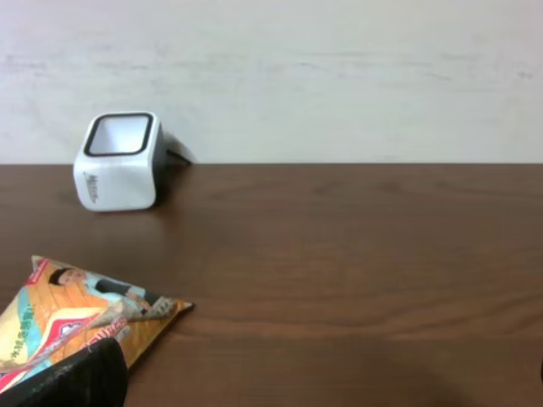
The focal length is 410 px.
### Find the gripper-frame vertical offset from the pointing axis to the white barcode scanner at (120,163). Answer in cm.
Shift 5.6 cm down.

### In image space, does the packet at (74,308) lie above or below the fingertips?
The packet at (74,308) appears above the fingertips in the frame.

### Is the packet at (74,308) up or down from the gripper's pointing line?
Go down.

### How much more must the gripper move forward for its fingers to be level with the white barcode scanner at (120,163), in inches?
14.7 in in the pointing direction.

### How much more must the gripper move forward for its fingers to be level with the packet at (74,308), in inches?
6.3 in in the pointing direction.

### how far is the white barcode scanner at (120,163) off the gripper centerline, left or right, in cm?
Estimate: 23.7 cm to the left.

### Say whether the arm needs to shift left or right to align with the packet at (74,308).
For the packet at (74,308), it's left.

